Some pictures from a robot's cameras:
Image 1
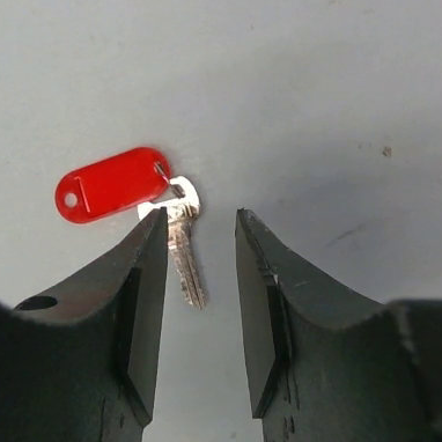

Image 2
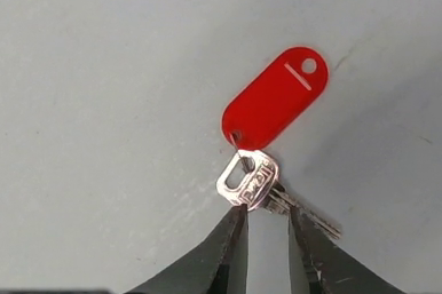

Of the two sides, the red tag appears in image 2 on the right.
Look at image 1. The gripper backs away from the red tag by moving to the right.
